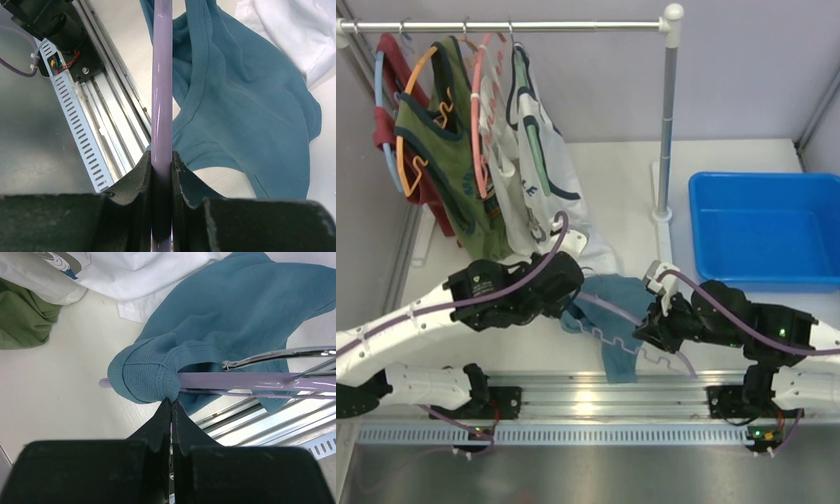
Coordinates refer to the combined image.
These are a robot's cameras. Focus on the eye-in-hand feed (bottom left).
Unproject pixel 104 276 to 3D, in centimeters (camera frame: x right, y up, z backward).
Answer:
(-10.0, 15.5, -30.8)

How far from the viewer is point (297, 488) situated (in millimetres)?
29

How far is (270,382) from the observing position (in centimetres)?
13.2

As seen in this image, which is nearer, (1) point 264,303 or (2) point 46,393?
(1) point 264,303

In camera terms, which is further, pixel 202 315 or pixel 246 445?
pixel 202 315

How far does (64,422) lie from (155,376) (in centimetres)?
35.4

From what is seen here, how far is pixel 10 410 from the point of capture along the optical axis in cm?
42.7

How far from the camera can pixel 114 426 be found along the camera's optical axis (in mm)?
404

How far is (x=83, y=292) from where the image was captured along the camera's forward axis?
1.188 feet

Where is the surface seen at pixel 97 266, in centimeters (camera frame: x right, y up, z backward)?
(-10.0, 15.3, -27.8)

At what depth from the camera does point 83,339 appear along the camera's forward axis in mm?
387

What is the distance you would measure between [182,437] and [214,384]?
7.5 centimetres

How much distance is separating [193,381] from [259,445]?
121 mm

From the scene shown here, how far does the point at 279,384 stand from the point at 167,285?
0.28 metres

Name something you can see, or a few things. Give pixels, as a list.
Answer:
- lavender hanger [236, 381]

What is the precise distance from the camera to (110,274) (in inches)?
12.17

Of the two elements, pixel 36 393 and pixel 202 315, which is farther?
pixel 36 393

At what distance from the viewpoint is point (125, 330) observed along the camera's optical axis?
0.38 meters
